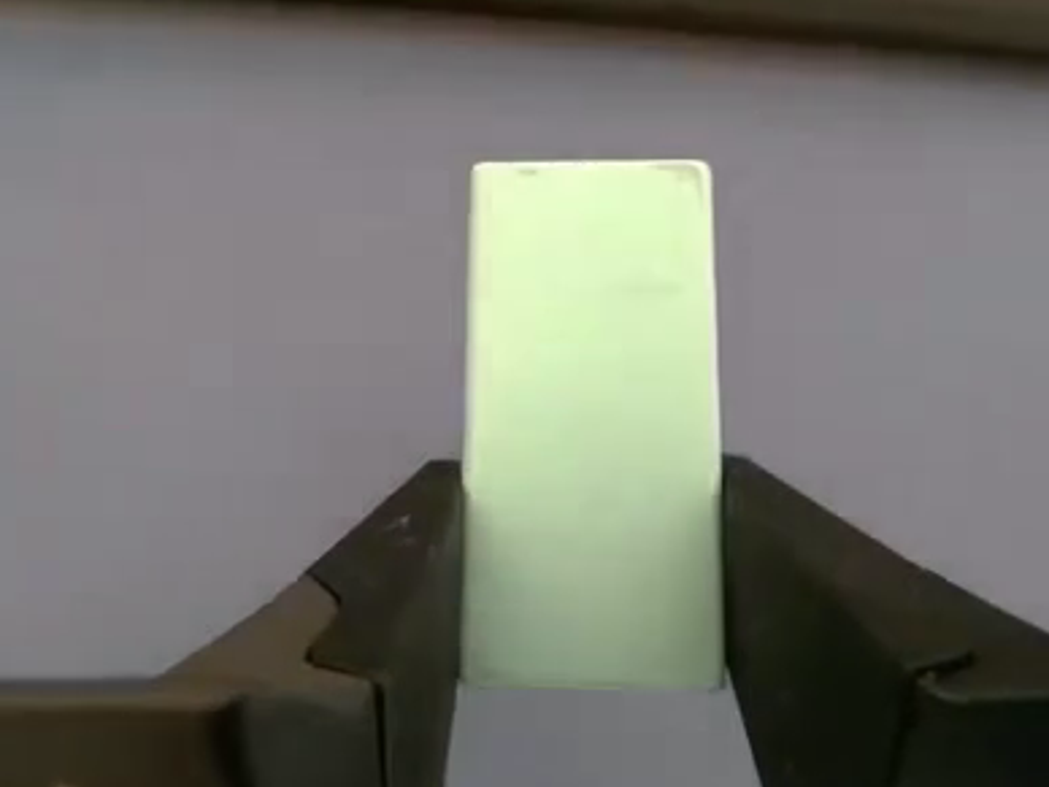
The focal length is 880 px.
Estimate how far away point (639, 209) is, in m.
0.104
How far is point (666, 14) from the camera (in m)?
0.221
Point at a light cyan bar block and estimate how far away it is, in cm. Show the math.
Position in the image: (590, 452)
Opposite edges: (592, 163), (592, 685)
Size in the image = 685 - 163 = 522 px
Physical size ≈ 6.0 cm
Depth = focal length * physical size / size in the image = 880 * 6.0 / 522 = 10.1 cm
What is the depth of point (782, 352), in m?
0.200
